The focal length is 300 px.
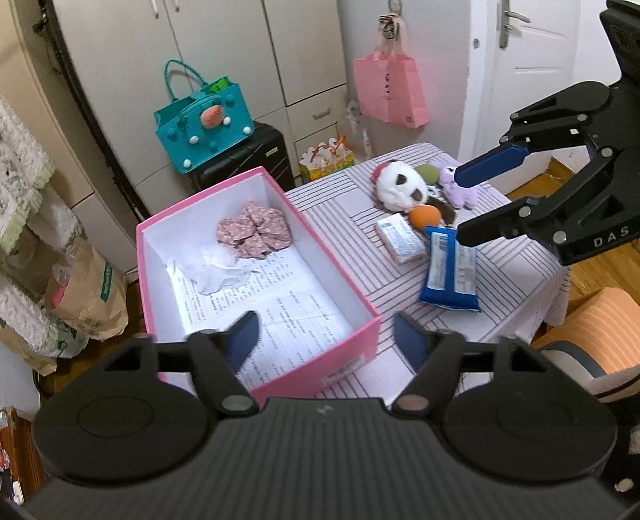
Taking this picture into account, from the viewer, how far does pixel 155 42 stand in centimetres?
68.9

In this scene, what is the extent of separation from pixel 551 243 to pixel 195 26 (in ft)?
3.659

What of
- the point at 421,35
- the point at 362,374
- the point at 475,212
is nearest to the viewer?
the point at 362,374

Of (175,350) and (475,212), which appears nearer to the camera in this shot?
(175,350)

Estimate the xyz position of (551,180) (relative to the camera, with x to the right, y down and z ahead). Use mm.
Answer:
(1413, -412, 1415)

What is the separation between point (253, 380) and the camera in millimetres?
321

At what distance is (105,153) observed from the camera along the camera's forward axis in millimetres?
976

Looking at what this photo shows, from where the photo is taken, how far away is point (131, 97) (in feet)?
2.467

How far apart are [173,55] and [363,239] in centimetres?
90.3

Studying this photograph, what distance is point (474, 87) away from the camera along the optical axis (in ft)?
2.564

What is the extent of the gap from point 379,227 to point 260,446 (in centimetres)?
40.3

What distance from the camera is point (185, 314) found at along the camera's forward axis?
0.390 metres

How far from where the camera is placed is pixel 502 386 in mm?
59

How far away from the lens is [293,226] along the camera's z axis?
38.6 cm

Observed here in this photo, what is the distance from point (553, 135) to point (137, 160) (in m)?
1.138

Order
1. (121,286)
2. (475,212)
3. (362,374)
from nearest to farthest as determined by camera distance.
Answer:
(362,374), (475,212), (121,286)

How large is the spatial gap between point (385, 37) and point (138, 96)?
894 millimetres

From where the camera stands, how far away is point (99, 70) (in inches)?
24.37

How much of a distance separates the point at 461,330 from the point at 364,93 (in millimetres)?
1063

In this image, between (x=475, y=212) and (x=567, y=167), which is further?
(x=567, y=167)

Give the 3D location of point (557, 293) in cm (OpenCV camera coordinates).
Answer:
(39.8, 7.8, 38.7)

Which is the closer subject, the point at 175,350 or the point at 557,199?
the point at 175,350

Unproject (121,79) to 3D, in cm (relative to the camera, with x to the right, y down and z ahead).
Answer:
(-65.5, -54.4, 69.1)
